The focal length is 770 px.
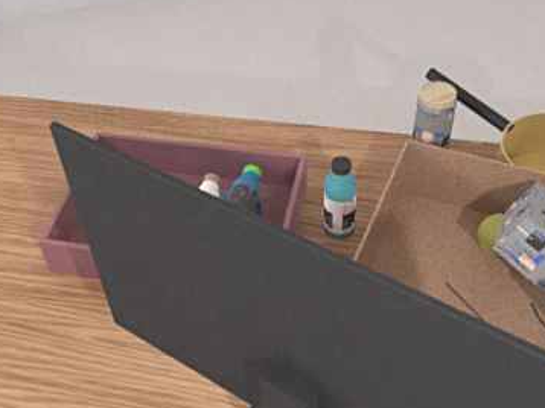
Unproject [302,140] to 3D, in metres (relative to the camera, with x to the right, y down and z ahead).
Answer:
(0.054, -0.118, 1.430)

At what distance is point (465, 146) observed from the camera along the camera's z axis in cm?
140.2

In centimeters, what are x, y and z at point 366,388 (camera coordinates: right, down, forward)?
(8.7, 17.3, 73.1)

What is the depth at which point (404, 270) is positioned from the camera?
47.90 inches

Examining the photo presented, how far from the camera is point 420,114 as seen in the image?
1.293m

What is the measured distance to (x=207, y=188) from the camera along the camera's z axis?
123.1cm

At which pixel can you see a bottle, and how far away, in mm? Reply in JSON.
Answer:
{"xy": [340, 200], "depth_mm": 1195}

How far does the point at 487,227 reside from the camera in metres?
1.193

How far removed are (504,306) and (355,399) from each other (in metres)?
0.486

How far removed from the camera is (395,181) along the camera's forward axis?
48.19 inches

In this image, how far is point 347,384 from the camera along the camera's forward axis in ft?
2.445

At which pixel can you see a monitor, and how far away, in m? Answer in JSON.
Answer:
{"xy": [347, 378], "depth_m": 0.737}

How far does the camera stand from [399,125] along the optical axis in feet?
8.918
